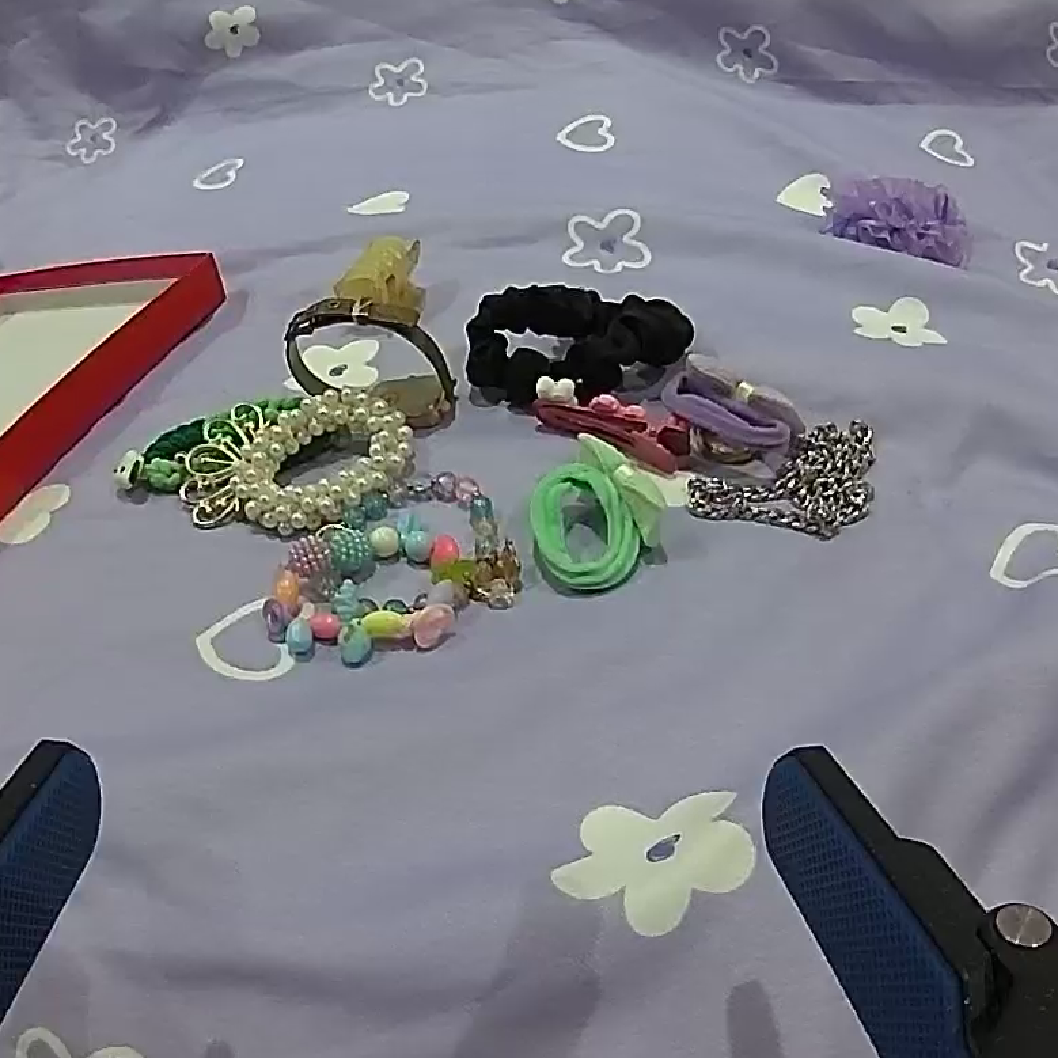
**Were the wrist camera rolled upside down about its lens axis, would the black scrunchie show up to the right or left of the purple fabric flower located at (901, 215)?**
Right.

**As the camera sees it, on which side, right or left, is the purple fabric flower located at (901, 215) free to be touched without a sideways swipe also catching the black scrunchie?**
Right.

